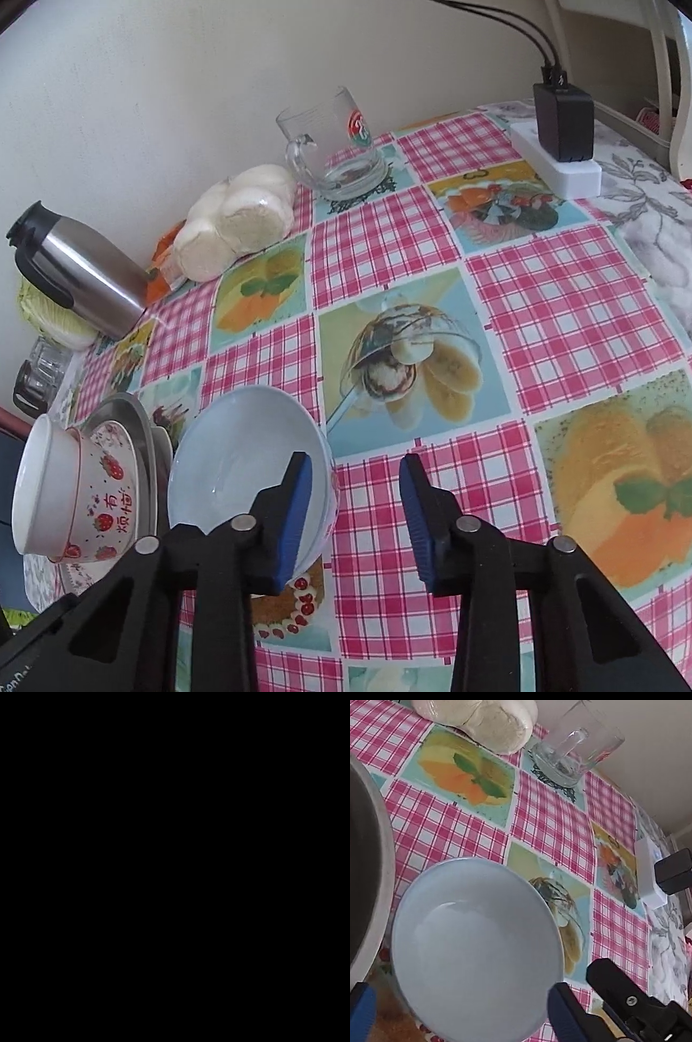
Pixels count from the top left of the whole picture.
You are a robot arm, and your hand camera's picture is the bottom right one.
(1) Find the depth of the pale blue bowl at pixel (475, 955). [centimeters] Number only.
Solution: 18.6
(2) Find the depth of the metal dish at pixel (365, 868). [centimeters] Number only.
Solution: 13.2
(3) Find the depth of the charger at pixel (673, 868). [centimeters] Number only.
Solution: 39.7
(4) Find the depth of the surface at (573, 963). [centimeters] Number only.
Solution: 27.5
